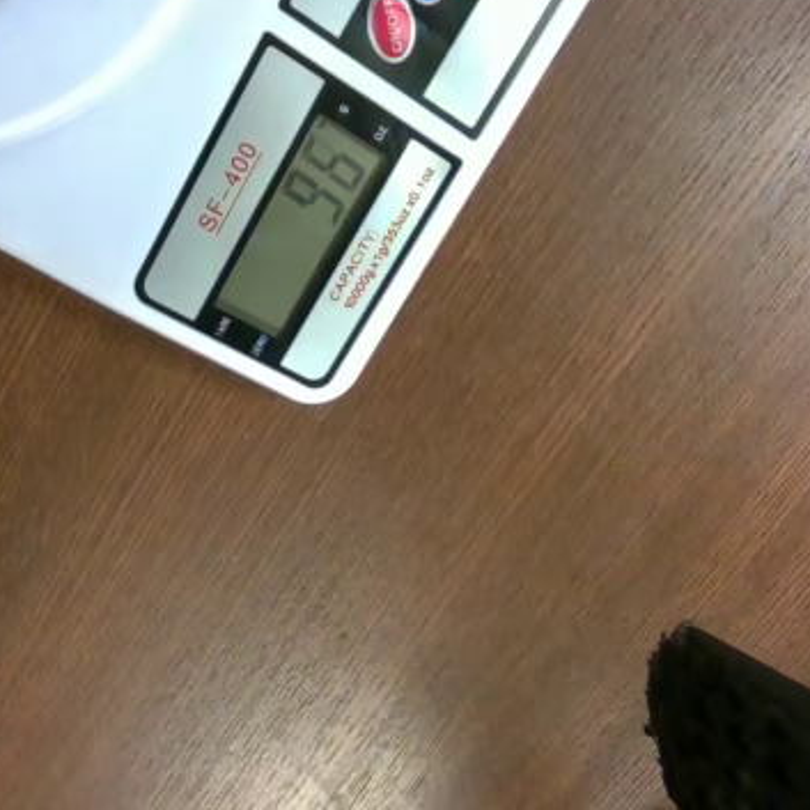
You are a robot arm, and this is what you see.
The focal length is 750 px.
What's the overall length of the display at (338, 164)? about 5.1 centimetres
